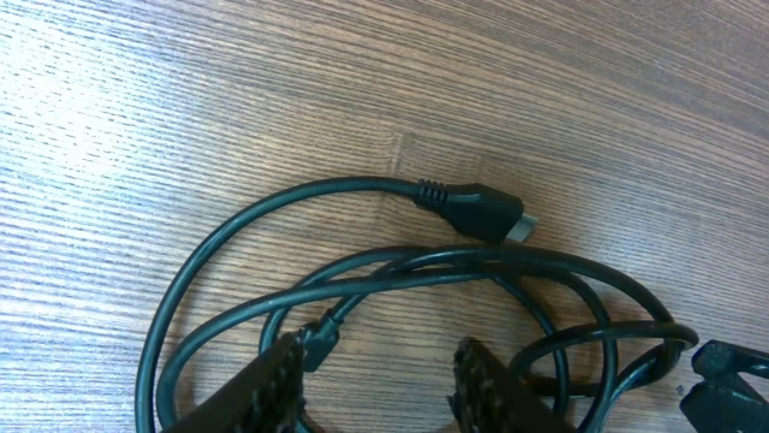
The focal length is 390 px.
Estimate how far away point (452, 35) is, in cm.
16.1
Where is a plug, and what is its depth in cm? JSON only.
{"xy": [482, 211], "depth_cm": 15.4}
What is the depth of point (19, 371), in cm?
13.2
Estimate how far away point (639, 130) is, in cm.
18.9
